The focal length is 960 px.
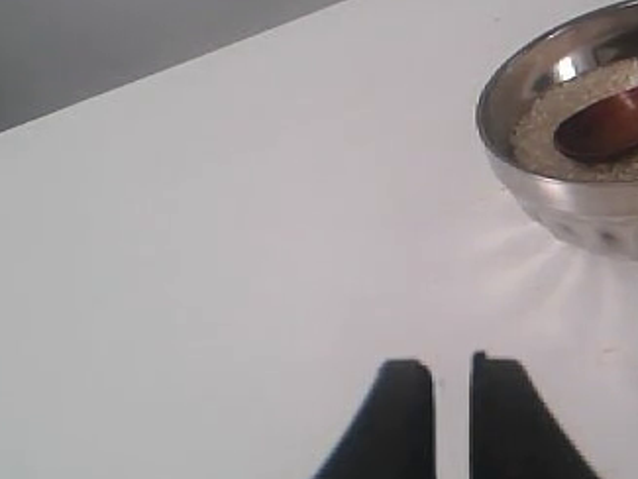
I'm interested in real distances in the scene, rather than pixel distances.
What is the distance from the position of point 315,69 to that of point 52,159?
20.5 cm

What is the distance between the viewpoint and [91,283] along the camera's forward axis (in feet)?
1.969

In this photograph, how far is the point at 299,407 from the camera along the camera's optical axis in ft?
1.536

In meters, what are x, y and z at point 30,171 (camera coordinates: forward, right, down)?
(0.738, -0.209, -0.051)

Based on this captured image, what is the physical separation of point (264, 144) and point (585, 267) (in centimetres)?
26.3

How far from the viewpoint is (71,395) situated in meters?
0.533

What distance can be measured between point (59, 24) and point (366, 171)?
1.956 feet

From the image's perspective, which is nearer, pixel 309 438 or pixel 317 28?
pixel 309 438

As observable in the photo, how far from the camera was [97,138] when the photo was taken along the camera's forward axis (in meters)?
0.741

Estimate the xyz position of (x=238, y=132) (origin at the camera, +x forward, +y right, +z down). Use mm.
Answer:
(671, -55, -74)

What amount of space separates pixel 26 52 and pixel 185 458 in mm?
724

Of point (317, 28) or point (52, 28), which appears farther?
point (52, 28)

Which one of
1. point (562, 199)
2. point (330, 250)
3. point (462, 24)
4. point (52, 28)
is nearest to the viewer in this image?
point (562, 199)

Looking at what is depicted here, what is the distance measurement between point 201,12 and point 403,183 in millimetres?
576

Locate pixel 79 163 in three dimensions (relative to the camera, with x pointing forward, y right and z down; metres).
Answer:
(0.718, -0.170, -0.055)

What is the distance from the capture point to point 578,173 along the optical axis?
1.476ft

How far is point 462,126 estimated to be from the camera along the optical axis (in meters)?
0.578

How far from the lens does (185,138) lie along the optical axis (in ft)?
2.268

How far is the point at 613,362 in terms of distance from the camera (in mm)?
416

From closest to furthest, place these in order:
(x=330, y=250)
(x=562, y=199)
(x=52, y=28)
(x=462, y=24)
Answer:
(x=562, y=199) < (x=330, y=250) < (x=462, y=24) < (x=52, y=28)

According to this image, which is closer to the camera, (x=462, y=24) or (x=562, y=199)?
(x=562, y=199)

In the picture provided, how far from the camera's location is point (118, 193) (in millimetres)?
667

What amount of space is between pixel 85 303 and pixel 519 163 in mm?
283
